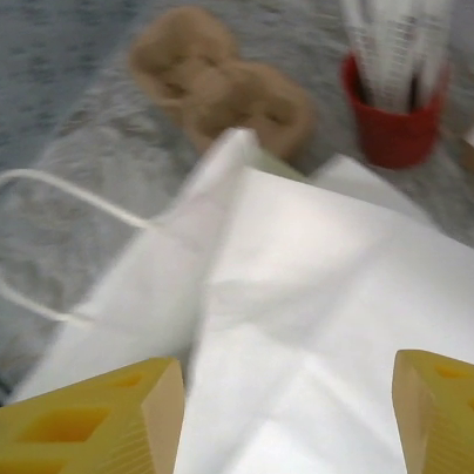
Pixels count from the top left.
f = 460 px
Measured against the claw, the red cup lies right.
